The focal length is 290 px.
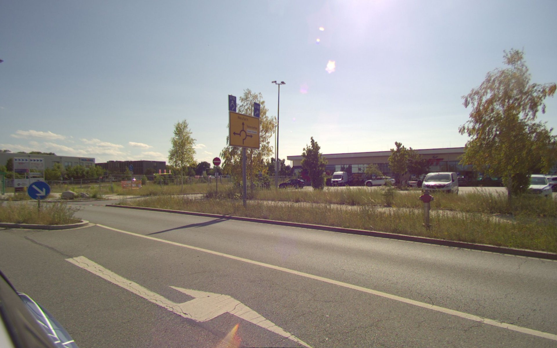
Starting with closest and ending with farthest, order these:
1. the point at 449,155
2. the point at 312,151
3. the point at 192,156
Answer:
1. the point at 312,151
2. the point at 192,156
3. the point at 449,155

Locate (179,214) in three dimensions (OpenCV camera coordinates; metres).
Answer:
(-4.02, 1.70, 12.29)

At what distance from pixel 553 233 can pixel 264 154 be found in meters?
16.1

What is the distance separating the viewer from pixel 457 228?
270 inches

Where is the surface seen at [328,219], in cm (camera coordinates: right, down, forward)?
(179, 147, 950)

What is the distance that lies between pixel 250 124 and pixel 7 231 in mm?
8705

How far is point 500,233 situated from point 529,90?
7897 mm

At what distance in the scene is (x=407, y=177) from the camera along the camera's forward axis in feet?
189

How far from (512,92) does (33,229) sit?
17.3m

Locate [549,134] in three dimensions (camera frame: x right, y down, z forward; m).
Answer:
(10.18, -1.40, 10.73)

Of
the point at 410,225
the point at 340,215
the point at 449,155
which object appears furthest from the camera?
the point at 449,155

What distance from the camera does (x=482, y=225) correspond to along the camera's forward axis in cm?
662

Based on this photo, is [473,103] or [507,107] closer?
[507,107]

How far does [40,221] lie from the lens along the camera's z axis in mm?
8699

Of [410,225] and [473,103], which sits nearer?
[410,225]

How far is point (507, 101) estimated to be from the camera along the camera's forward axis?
11172 millimetres

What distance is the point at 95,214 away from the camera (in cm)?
1222

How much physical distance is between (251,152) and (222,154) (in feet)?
8.15

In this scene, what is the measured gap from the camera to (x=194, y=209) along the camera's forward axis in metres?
12.7

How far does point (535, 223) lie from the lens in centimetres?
745

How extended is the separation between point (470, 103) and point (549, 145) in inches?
124

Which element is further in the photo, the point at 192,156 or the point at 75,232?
the point at 192,156

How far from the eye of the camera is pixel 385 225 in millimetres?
8478
